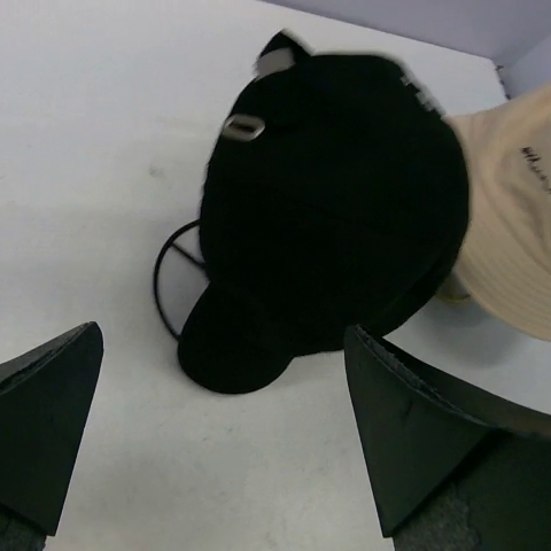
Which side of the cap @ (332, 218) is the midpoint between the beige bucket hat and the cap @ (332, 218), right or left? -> right
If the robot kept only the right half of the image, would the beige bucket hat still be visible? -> yes
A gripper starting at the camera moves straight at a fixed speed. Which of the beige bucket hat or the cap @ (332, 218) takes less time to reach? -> the cap
